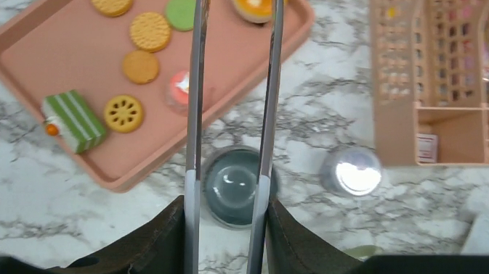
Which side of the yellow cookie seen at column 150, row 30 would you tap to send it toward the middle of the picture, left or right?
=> left
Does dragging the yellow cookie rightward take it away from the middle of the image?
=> no
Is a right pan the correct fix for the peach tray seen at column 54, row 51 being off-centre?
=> no
